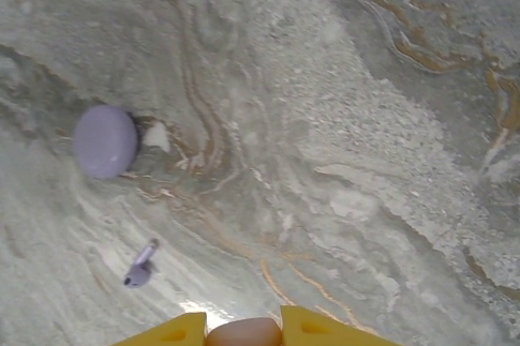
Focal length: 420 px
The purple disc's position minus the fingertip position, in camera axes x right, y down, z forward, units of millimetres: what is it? (-88, -55, 178)
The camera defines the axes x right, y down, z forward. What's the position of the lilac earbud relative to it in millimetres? (-65, 63, 277)
